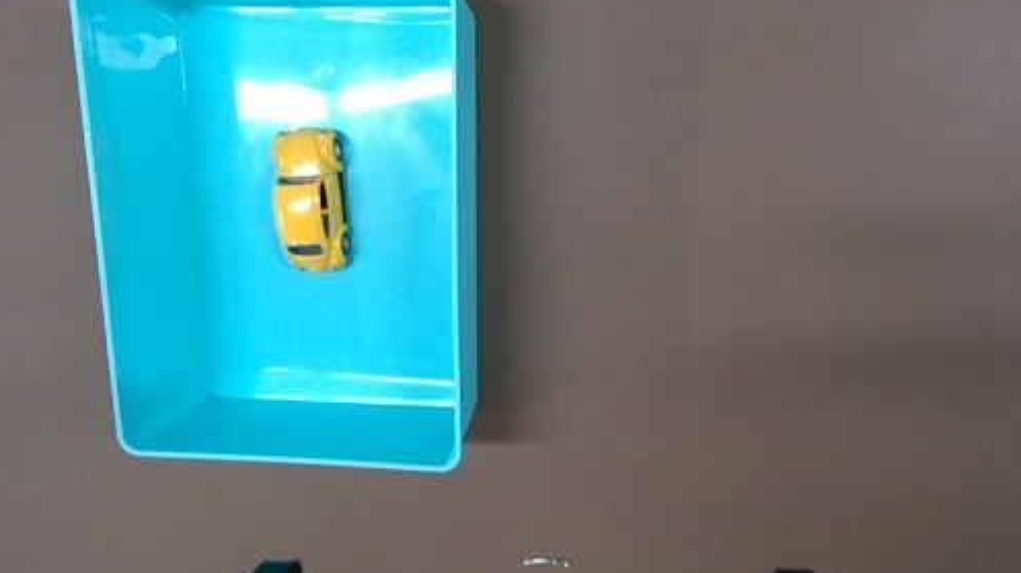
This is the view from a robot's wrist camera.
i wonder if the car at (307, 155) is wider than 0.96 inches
yes

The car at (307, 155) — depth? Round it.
about 22 inches

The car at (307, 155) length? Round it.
about 4 inches

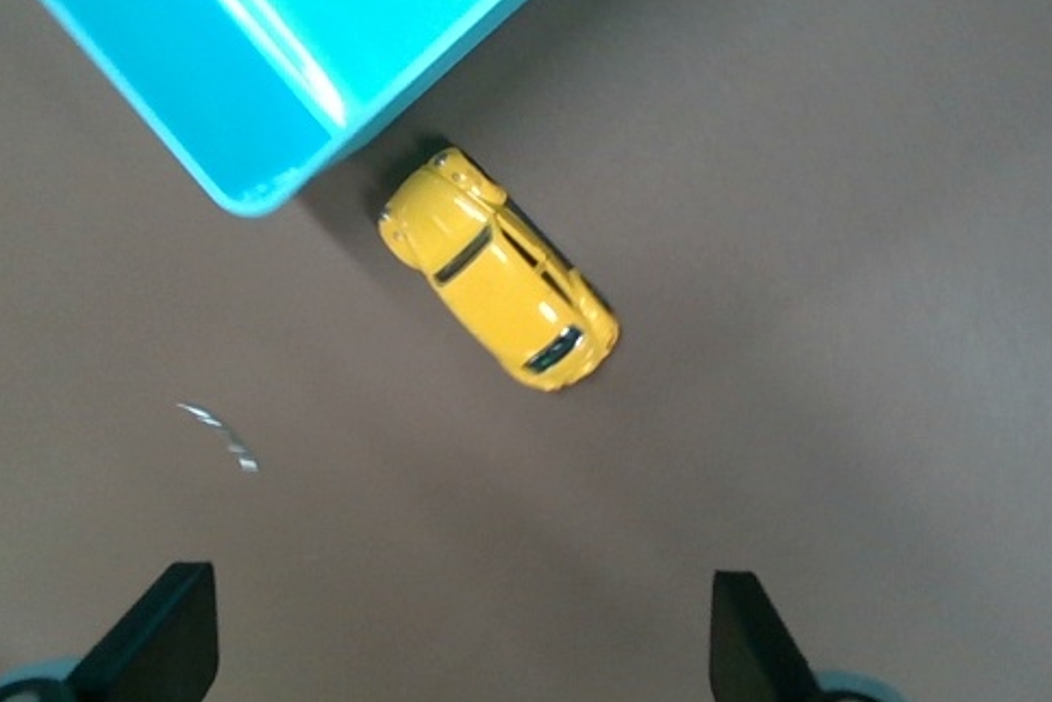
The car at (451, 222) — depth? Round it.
about 13 inches

